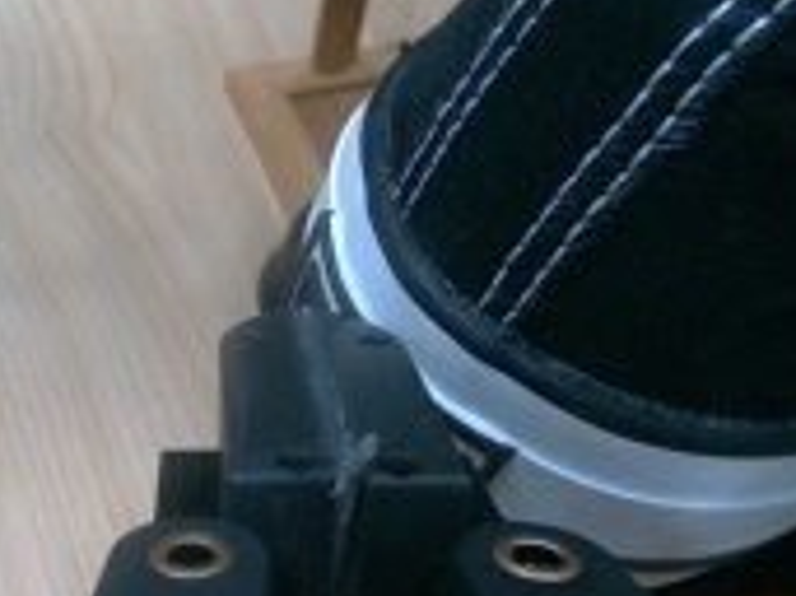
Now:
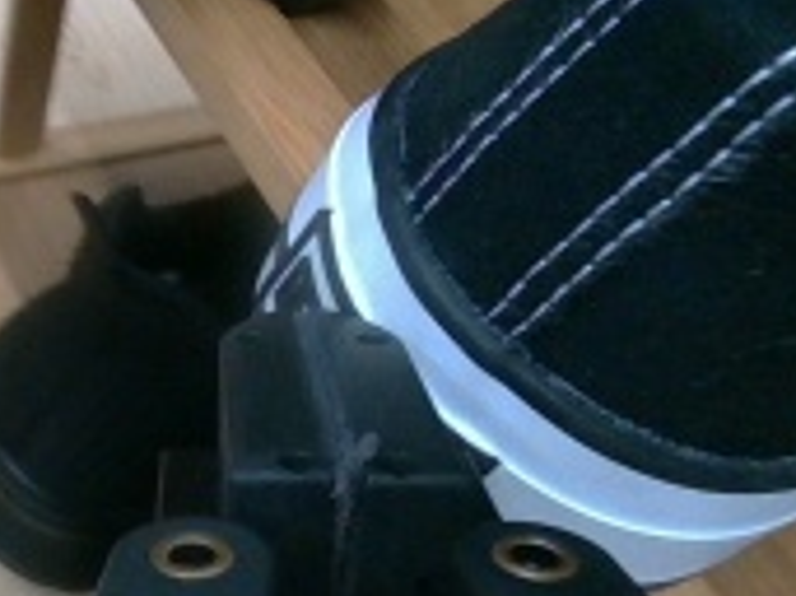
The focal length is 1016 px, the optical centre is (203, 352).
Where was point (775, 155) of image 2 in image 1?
moved
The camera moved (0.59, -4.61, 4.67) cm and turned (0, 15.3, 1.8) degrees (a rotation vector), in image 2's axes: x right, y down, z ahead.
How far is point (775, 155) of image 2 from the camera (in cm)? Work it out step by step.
In image 1: it moved, so can't triangulate
Depth by eye ≈ 10.7 cm
